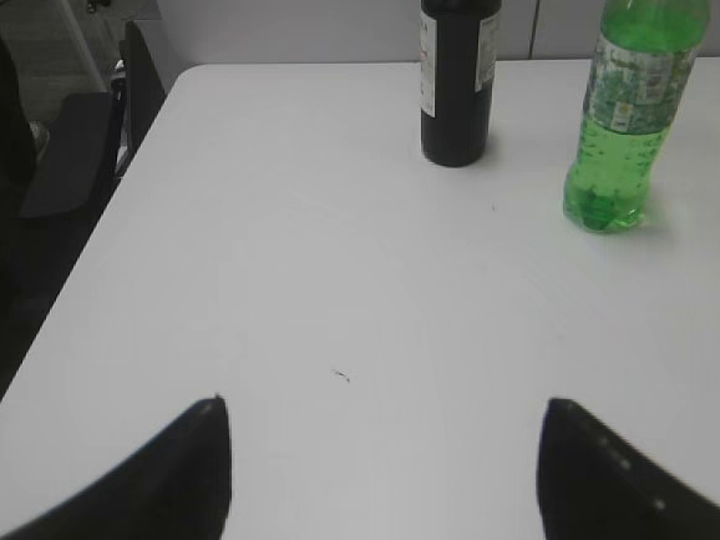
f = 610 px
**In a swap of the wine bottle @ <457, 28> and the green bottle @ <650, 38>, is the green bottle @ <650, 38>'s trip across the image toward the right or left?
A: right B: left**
B

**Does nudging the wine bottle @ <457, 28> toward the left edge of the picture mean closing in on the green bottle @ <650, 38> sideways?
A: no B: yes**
A

